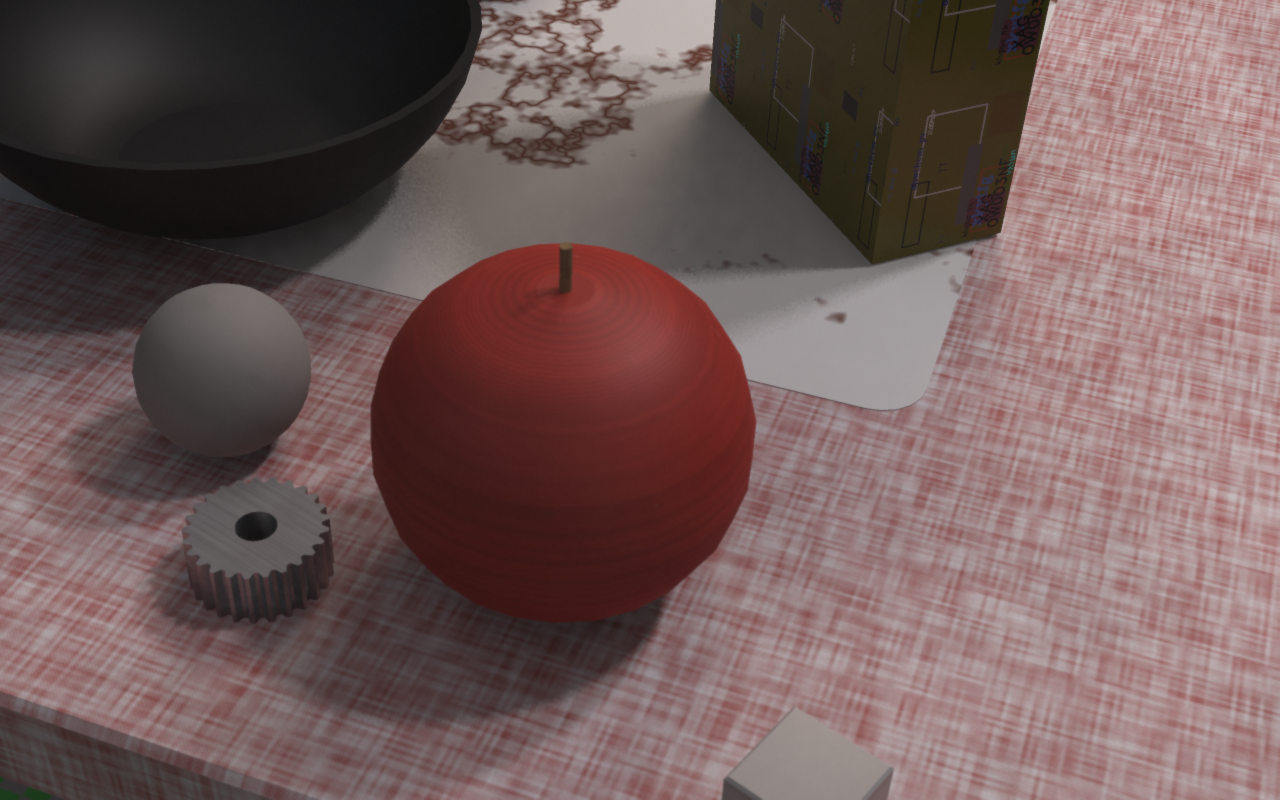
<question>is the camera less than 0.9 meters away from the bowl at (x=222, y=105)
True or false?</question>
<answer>True.</answer>
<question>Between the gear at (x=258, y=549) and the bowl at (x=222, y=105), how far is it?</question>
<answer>0.199 meters.</answer>
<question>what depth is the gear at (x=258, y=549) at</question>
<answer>0.358 meters.</answer>
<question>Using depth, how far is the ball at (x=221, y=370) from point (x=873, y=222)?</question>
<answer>0.182 meters.</answer>
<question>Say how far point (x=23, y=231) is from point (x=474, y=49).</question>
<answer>0.133 meters.</answer>
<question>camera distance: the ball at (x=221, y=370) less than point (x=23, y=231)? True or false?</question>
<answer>True.</answer>
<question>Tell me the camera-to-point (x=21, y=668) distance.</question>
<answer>0.349 meters.</answer>
